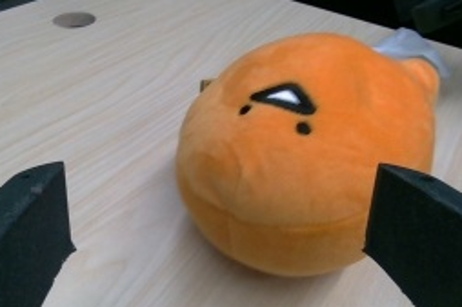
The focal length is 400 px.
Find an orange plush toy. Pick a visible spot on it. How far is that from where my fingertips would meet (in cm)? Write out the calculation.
Where the fingertips would meet: at (217, 184), depth ~ 11.4 cm
Orange plush toy: at (313, 111), depth ~ 16.5 cm
Forward = object depth - fingertip depth = 16.5 - 11.4 = 5.1 cm
Right of the fingertips ~ 4.5 cm
Down from the fingertips ~ -2.7 cm
Straight-line distance = sqrt(forward**2 + right**2 + down**2) = sqrt(5.1**2 + 4.5**2 + (-2.7)**2) = 7.3 cm
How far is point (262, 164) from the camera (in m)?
0.162
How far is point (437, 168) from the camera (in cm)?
29.0
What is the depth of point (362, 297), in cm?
21.0
